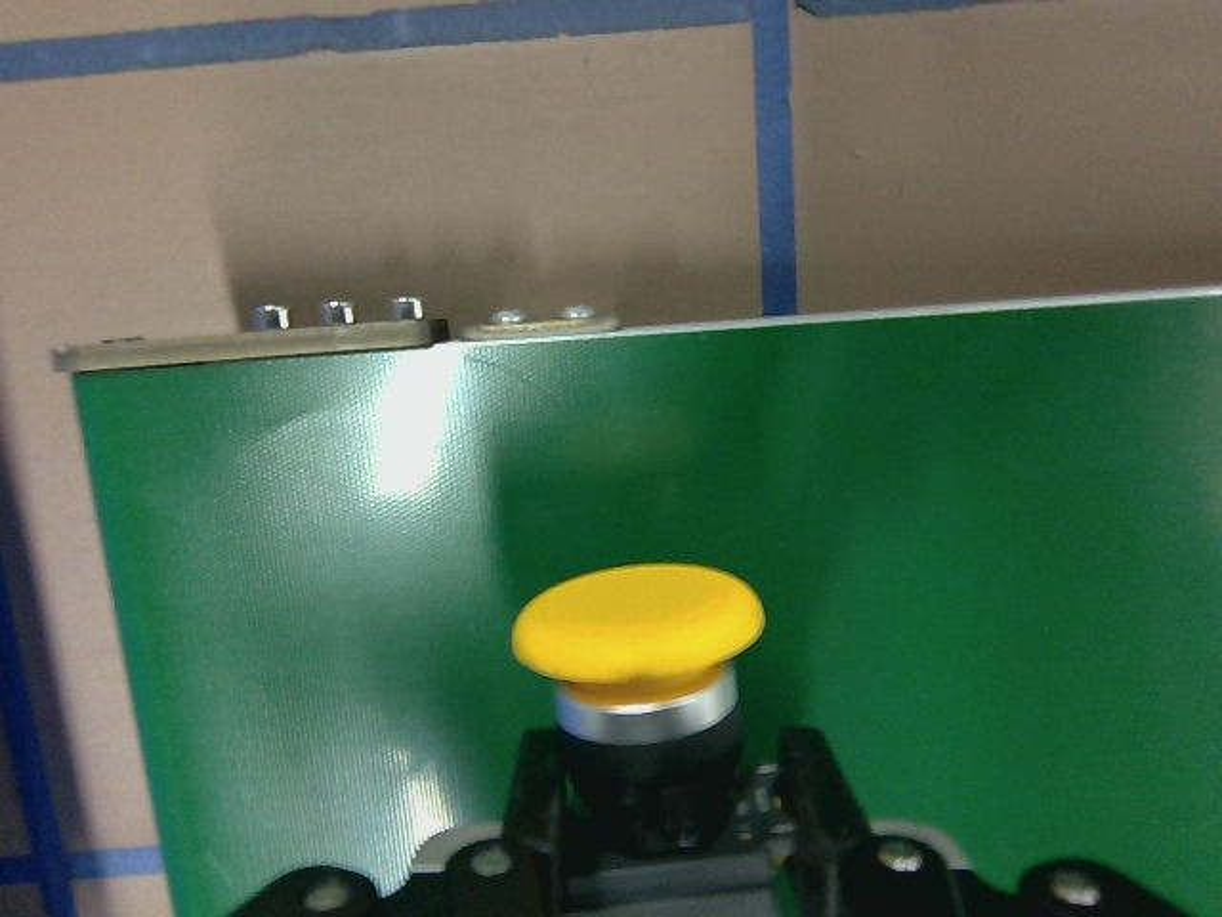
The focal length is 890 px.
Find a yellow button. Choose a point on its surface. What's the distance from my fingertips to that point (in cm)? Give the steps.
Where the fingertips would meet: at (684, 779), depth ~ 16.0 cm
Yellow button: at (638, 625), depth ~ 13.9 cm
Ahead = object depth - fingertip depth = 13.9 - 16.0 = -2.1 cm
Right of the fingertips ~ -0.9 cm
Down from the fingertips ~ -3.2 cm
Straight-line distance = sqrt(ahead**2 + right**2 + down**2) = sqrt((-2.1)**2 + (-0.9)**2 + (-3.2)**2) = 3.9 cm
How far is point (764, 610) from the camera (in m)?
0.20
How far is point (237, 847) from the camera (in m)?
0.20
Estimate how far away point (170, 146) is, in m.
0.24
